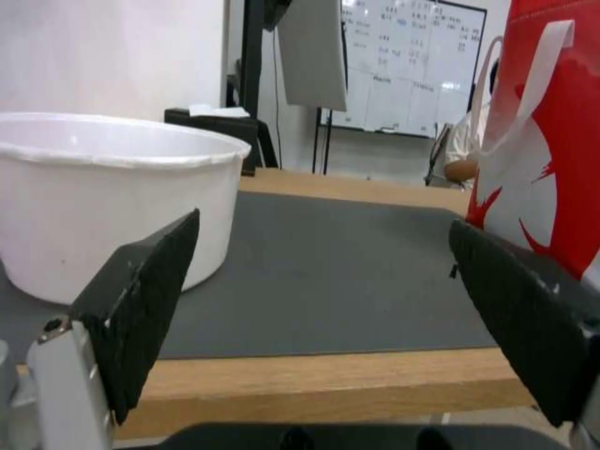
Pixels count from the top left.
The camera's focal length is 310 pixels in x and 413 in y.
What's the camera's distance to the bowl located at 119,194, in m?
0.200 m
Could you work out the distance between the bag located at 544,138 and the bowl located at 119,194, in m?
0.471 m
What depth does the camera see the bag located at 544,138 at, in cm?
37.9 cm
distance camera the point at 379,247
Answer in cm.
42.0 cm
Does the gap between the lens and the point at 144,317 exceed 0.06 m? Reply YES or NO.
YES
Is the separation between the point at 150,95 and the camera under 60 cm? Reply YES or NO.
NO
